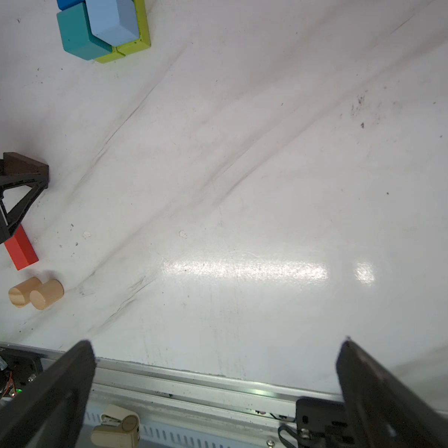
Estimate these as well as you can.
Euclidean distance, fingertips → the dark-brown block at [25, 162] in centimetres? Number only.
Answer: 34
